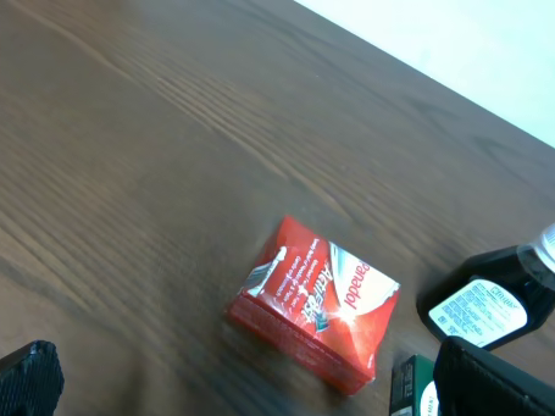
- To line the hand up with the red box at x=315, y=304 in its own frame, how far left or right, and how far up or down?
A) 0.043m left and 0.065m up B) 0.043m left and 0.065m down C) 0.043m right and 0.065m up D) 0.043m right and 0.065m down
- D
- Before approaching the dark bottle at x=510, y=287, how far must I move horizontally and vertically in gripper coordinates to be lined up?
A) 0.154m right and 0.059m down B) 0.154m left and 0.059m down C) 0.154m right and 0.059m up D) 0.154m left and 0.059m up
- A
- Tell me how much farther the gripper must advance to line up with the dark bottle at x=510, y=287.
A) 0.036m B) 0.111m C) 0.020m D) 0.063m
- B
